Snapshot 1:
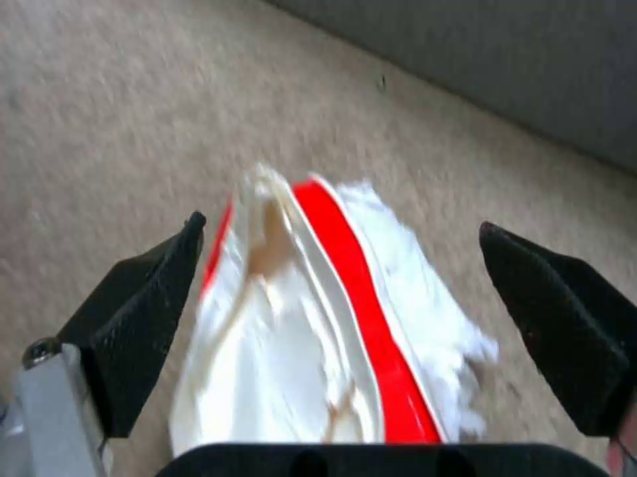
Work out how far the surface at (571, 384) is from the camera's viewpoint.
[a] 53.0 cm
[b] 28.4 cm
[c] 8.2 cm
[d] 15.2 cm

[c] 8.2 cm

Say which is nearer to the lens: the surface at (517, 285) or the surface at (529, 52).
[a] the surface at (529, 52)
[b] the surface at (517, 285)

[b] the surface at (517, 285)

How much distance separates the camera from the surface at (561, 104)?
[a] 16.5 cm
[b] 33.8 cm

[b] 33.8 cm

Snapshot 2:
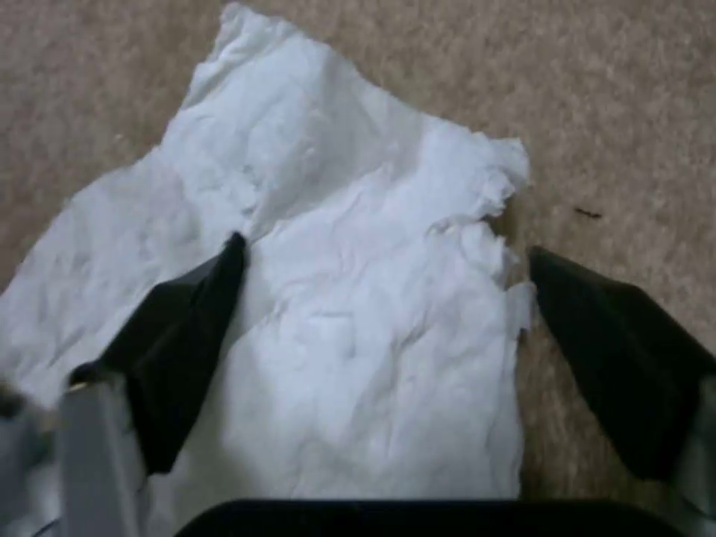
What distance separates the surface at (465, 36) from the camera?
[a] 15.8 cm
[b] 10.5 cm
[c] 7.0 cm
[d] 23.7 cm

[a] 15.8 cm

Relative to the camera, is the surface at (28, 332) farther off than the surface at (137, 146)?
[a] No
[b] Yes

[a] No

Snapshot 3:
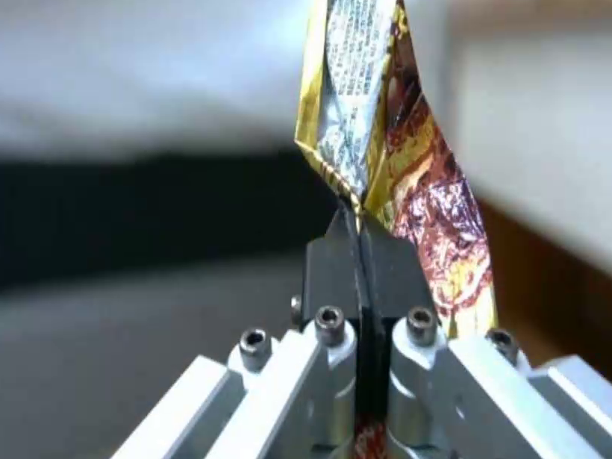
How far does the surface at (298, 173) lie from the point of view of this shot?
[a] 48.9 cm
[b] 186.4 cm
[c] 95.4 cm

[a] 48.9 cm

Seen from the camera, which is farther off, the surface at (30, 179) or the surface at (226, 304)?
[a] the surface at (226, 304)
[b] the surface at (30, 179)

[a] the surface at (226, 304)

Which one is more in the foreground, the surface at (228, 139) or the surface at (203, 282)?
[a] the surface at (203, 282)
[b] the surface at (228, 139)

[b] the surface at (228, 139)

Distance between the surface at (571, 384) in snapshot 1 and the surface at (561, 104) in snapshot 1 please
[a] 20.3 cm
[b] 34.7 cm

[b] 34.7 cm

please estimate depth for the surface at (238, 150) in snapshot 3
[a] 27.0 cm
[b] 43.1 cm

[b] 43.1 cm

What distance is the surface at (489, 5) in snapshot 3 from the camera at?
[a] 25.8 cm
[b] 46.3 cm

[b] 46.3 cm

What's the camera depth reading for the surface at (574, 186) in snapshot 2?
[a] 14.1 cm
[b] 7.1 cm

[a] 14.1 cm

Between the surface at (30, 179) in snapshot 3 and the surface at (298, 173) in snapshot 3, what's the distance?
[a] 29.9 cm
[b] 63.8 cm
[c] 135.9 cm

[a] 29.9 cm

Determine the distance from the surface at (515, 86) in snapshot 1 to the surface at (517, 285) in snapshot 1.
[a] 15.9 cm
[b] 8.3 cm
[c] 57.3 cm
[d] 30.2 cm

[d] 30.2 cm

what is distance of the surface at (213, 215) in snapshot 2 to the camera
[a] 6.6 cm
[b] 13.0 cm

[b] 13.0 cm

